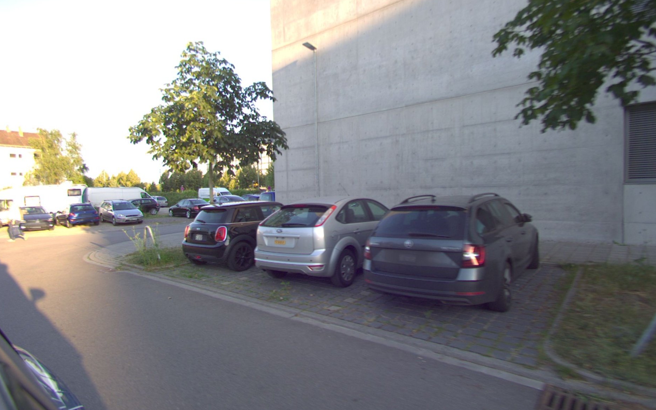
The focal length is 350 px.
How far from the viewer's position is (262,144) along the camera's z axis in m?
10.6

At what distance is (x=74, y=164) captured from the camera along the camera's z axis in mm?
51307

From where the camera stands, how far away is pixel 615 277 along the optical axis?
17.6 feet

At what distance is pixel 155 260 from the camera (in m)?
8.40

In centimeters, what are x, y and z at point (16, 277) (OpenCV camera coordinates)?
(-674, 152, 757)

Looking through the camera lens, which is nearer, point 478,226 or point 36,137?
point 478,226

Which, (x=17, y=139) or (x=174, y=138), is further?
(x=17, y=139)

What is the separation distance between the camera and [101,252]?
11.5 m

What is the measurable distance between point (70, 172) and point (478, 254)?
197ft

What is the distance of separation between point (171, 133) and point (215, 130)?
107 cm

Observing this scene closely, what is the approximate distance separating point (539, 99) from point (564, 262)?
398cm

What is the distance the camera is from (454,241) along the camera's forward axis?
3908mm

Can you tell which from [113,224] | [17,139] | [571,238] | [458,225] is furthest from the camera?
[17,139]

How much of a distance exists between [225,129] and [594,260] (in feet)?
27.3

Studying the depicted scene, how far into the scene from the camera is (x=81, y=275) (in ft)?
25.0

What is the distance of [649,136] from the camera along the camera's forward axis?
8.23 meters

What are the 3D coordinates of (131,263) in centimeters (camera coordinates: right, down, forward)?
(-490, 140, 872)

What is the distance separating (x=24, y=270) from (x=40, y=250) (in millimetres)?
5046

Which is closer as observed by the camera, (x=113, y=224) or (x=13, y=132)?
(x=113, y=224)

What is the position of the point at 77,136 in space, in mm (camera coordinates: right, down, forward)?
(-38151, -10163, 53239)

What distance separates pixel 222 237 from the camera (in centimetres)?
721

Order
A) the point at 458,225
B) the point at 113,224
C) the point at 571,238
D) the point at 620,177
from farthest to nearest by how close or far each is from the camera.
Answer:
the point at 113,224 > the point at 571,238 > the point at 620,177 > the point at 458,225

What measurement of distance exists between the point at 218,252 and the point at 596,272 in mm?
6762
